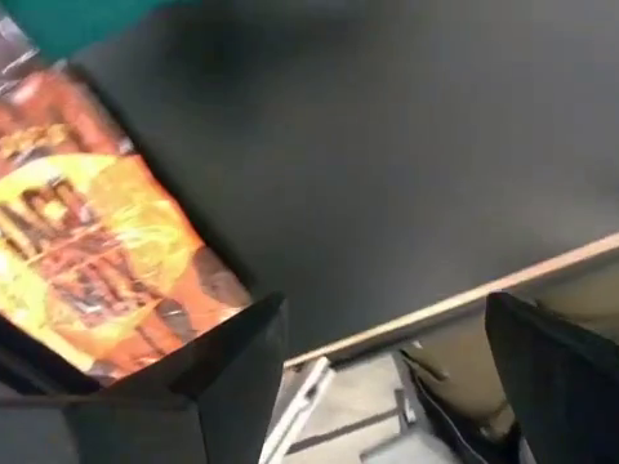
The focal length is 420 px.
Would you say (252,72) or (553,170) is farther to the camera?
(553,170)

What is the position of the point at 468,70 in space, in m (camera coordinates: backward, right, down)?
(-0.154, 0.061, -0.062)

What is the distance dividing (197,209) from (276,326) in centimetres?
9.2

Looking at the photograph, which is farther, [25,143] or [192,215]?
[192,215]

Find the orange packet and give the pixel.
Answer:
[65,245]

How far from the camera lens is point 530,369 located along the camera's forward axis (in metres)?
0.080

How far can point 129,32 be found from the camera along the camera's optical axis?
12.9cm

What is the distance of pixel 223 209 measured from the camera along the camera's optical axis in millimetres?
173

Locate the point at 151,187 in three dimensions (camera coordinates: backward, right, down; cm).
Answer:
(-15.5, -5.6, -1.6)

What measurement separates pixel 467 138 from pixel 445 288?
0.092m

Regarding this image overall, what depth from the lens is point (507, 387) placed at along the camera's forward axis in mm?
89

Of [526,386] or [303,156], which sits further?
[303,156]

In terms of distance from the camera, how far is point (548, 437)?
7.4 centimetres

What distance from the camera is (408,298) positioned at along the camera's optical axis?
229mm

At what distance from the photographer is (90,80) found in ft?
0.447

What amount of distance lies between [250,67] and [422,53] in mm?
61

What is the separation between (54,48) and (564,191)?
219 mm

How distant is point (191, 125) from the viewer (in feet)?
0.492
